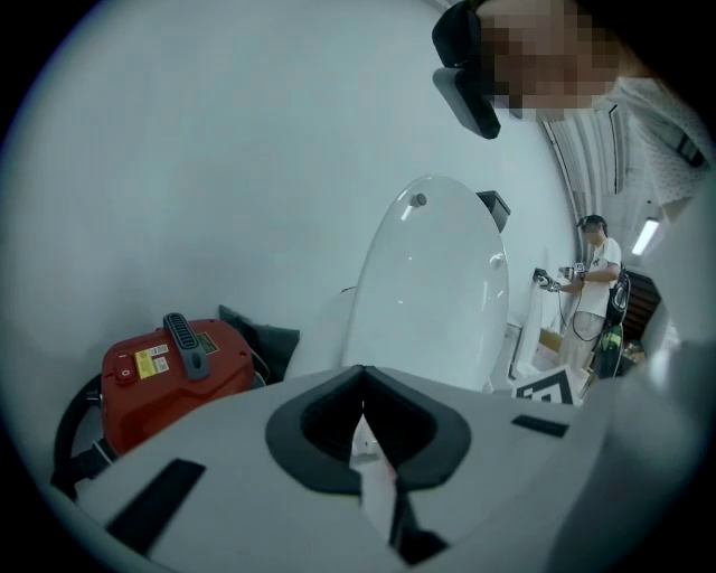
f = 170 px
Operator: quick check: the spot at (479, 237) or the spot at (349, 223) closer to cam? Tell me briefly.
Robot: It's the spot at (479, 237).
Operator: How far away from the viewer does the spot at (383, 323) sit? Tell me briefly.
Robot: Depth: 7.0 inches.
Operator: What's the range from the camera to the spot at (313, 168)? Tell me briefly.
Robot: Roughly 16.6 inches from the viewpoint.
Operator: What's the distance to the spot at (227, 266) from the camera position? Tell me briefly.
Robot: About 15.7 inches from the camera.
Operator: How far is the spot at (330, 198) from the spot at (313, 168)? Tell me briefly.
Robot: Looks like 4.1 inches.
